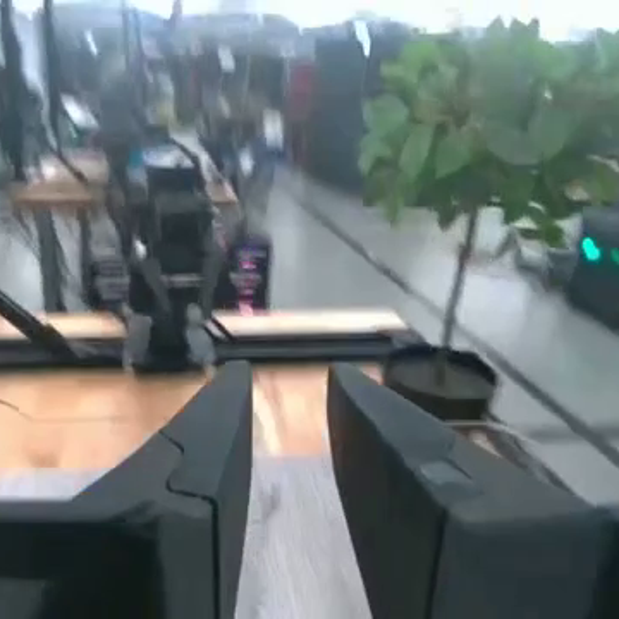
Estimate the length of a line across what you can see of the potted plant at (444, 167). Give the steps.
True span ≈ 19.9 cm
Edges: (365, 117), (561, 241)
Apparent span = √((561 - 365)² + (241 - 117)²) = 232 px
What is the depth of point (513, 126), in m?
0.388
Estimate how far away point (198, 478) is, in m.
0.063
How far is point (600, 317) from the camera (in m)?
3.349
